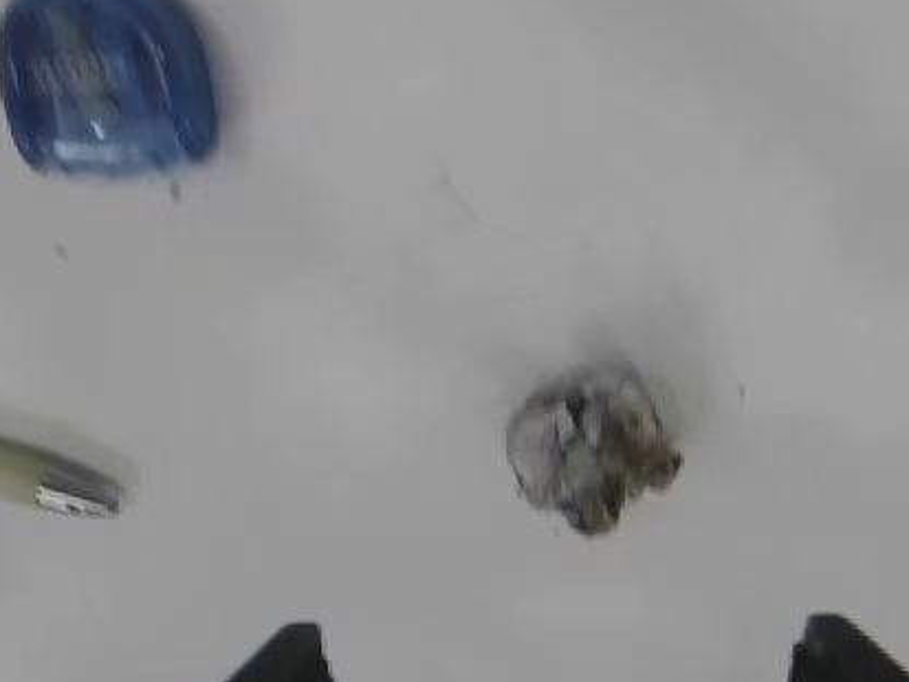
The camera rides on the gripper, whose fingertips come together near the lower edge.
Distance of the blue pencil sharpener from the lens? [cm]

Looks like 20.1 cm.

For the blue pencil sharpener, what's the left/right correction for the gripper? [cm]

About 8.2 cm to the left.

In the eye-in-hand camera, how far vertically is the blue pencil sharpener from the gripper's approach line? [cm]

That's 5.2 cm up, gripper frame.

